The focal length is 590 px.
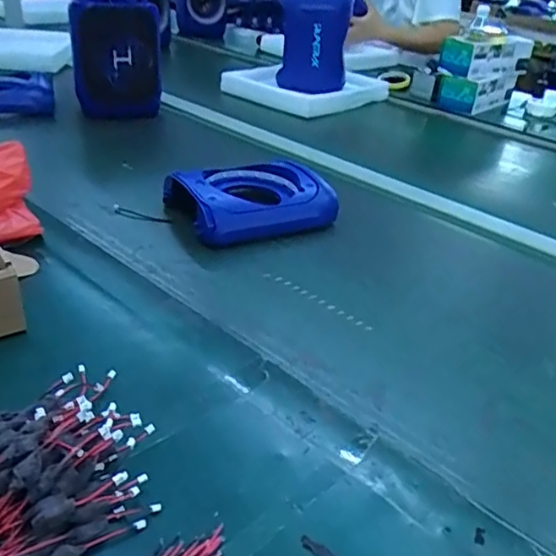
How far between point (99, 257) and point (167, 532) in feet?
1.334

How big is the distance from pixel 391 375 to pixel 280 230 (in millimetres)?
291

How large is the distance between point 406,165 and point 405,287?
742 millimetres

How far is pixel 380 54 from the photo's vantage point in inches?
64.73

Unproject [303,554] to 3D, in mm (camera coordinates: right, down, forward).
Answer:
(18, 192, 411)

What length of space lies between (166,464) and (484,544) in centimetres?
24.6

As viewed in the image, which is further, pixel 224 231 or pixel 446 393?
pixel 224 231

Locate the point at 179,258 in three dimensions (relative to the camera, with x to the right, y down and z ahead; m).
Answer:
(-0.127, -0.026, 0.765)

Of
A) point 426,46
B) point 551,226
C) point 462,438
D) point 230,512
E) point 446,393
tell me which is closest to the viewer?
point 230,512

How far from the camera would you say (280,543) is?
41.5 cm

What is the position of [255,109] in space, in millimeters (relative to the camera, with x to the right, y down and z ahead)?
(-49, -367, 1289)

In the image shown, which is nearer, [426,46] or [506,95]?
[506,95]

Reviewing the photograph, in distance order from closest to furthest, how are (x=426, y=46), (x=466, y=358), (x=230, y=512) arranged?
(x=230, y=512) < (x=466, y=358) < (x=426, y=46)

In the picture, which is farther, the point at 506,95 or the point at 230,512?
the point at 506,95

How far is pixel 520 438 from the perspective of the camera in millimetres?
543

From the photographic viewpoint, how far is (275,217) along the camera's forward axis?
806 millimetres

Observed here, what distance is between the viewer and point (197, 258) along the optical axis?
76.0 centimetres

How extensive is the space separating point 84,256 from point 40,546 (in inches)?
15.90

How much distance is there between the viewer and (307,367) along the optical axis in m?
0.596

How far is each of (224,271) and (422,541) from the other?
0.413 metres

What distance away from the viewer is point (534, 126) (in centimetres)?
131.2

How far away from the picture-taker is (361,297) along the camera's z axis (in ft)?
2.365

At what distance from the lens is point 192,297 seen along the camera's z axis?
695 mm
